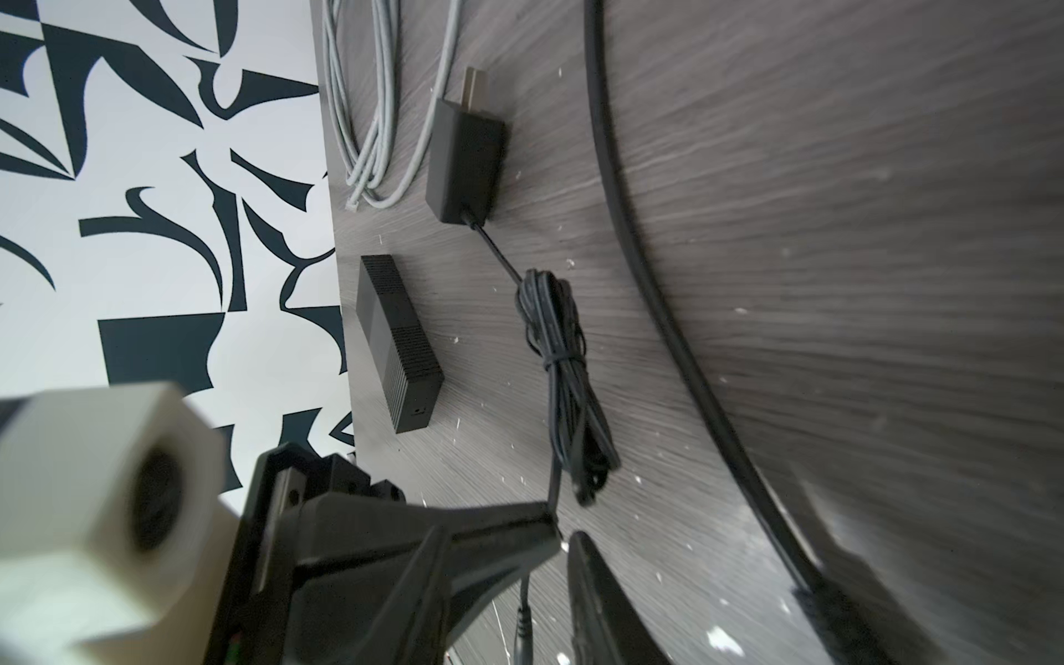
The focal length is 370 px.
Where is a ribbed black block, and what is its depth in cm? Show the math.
Position in the image: (397, 345)
Edges: (371, 255), (426, 426)
Span in pixels = sqrt((426 - 371)**2 + (426 - 255)**2) = 180 px
Physical span ~ 15.2 cm
Distance = focal length * physical span / span in pixels = 370 * 15.2 / 180 = 31.2 cm
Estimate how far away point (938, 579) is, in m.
0.077
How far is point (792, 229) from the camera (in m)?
0.092
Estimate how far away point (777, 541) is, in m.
0.096
